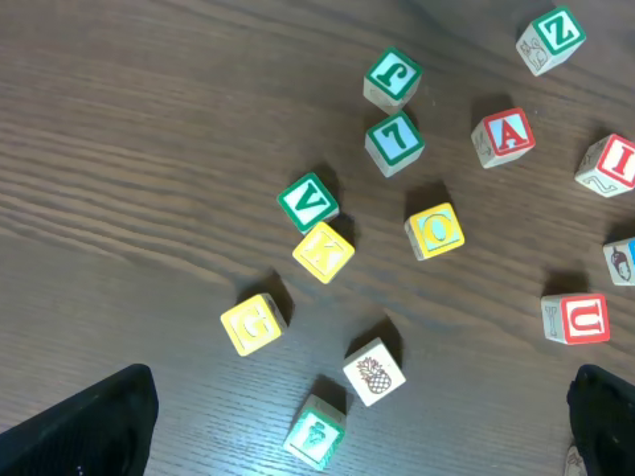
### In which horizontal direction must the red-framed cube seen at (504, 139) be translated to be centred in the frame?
Left

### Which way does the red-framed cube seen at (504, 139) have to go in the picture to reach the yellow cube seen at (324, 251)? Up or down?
Down

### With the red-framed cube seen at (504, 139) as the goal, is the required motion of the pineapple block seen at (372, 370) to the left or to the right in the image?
Right

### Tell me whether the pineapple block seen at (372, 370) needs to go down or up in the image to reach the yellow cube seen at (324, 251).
Up

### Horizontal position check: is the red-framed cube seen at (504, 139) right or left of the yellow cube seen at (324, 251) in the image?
Right

